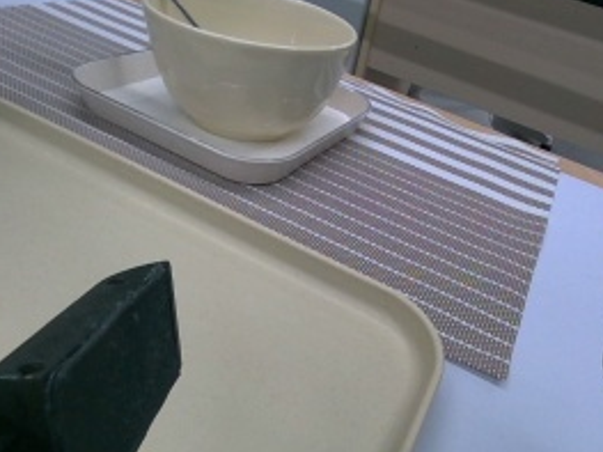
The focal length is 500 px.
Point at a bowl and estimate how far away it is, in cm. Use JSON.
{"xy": [251, 67], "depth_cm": 24.8}
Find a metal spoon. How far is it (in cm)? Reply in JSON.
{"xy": [173, 1], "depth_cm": 28.9}
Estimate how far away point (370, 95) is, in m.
0.418
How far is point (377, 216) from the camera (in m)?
0.269
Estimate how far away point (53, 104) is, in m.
0.288
